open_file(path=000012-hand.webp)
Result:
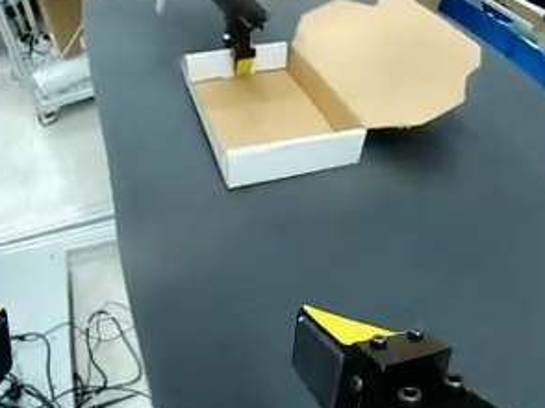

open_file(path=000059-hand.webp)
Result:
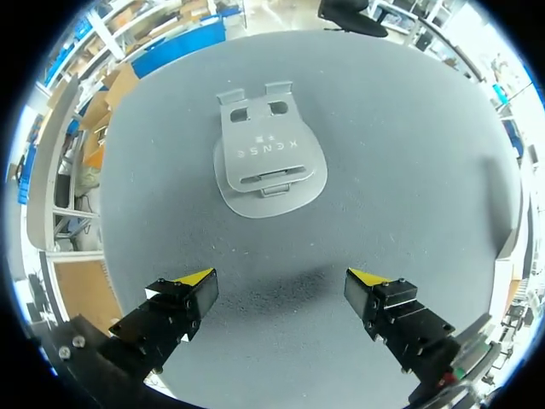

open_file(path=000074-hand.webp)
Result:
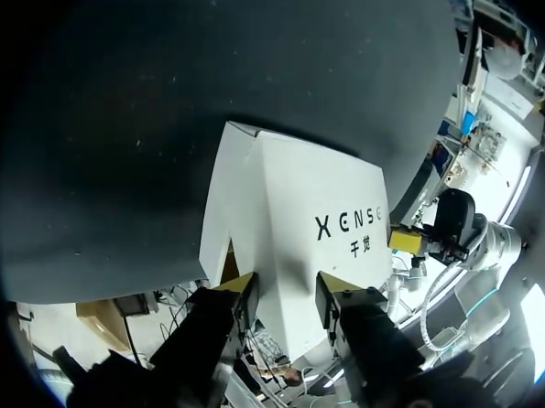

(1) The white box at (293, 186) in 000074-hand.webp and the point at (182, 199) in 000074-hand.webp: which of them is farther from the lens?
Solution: The point at (182, 199) in 000074-hand.webp.
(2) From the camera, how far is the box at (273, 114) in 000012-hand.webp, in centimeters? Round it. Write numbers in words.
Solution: Forty-four centimetres.
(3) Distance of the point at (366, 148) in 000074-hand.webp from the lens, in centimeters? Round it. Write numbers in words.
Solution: Twenty-four centimetres.
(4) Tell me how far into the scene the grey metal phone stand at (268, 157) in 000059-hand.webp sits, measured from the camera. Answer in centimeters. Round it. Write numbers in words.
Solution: Twelve centimetres.
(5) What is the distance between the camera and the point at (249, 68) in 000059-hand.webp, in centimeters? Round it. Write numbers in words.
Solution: Sixteen centimetres.
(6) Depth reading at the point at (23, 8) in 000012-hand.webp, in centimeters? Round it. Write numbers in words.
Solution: One hundred ninety-two centimetres.
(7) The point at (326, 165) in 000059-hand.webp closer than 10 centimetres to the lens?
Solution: No.
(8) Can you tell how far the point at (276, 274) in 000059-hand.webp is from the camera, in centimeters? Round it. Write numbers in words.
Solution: Twelve centimetres.
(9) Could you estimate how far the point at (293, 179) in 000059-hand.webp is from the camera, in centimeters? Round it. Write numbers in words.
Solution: Eleven centimetres.
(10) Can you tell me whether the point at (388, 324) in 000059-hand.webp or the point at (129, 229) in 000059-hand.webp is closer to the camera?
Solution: The point at (388, 324) in 000059-hand.webp.
